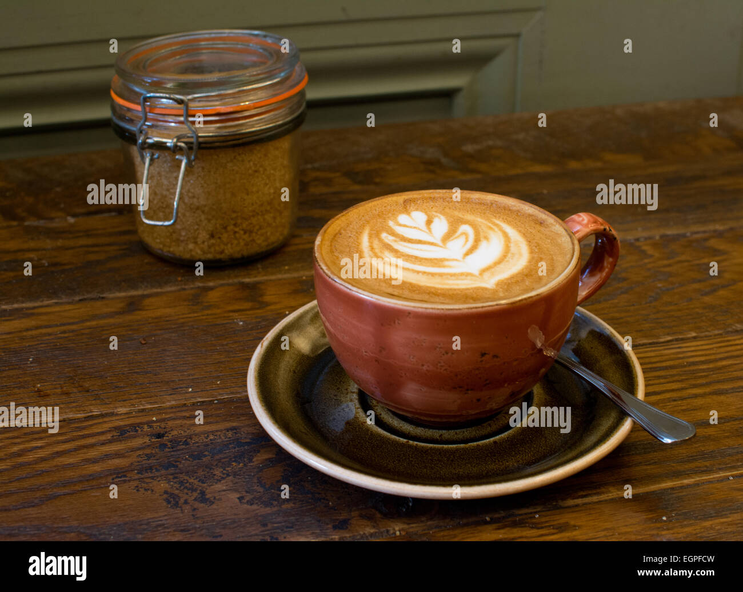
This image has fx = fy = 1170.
How far does the camera sit from the ceramic saucer?
A: 64.9 centimetres B: 45.2 centimetres C: 31.5 centimetres
Answer: B
How far into the scene is the metal clasp, counting from the camera?
A: 90.9 centimetres B: 229.9 centimetres C: 57.1 centimetres D: 144.5 centimetres
Answer: C
How far do you reckon the ceramic saucer @ [423, 450] is from the coffee cup @ [452, 296]?
A: 4.2 centimetres B: 2.0 centimetres C: 6.2 centimetres D: 2.9 centimetres
Answer: C
Could you check which is nearer to the camera, the metal teaspoon or the glass jar?
A: the metal teaspoon B: the glass jar
Answer: A
Give me the depth of the coffee cup.
A: 62.7 centimetres B: 43.9 centimetres
Answer: B
